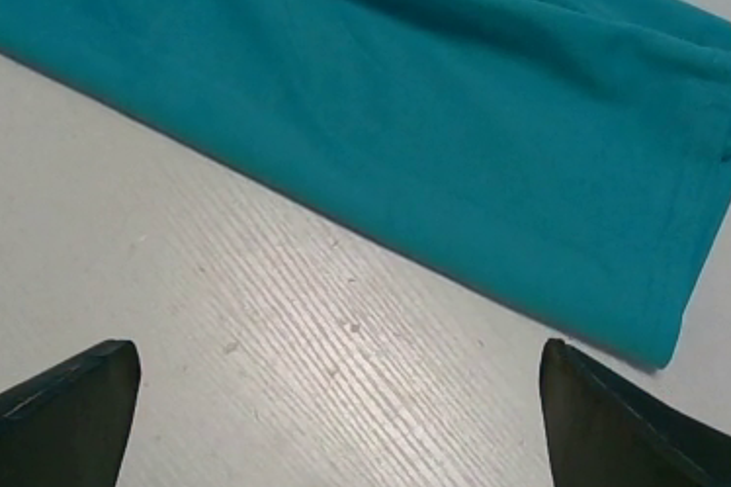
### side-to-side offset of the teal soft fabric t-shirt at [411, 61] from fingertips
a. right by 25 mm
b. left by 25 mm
a.

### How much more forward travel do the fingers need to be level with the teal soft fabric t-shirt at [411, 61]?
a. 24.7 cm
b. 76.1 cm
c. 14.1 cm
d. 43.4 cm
a.

